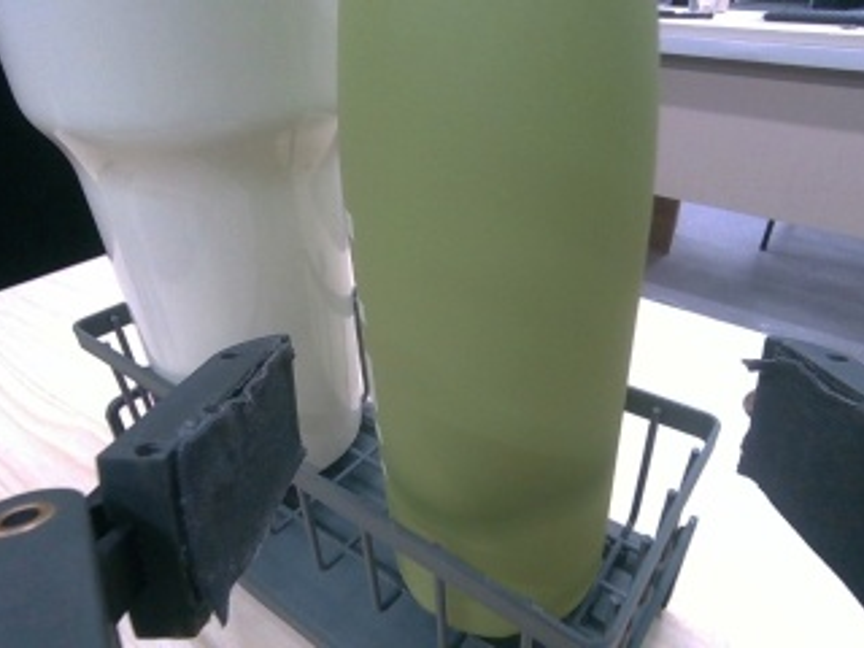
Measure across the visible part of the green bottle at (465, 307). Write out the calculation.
Physical size: about 6.0 cm
Edges: (365, 307), (635, 307)
Size in pixels = 635 - 365 = 270 px
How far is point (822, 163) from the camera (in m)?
1.373
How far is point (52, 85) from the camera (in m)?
0.146
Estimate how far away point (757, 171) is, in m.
1.468
